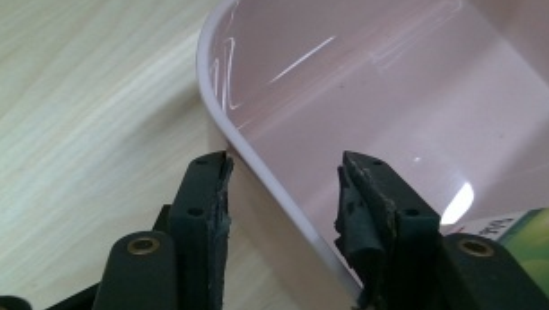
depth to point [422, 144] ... 23 cm
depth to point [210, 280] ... 8 cm
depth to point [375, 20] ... 24 cm
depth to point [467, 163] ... 23 cm
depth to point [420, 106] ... 24 cm
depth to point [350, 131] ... 23 cm
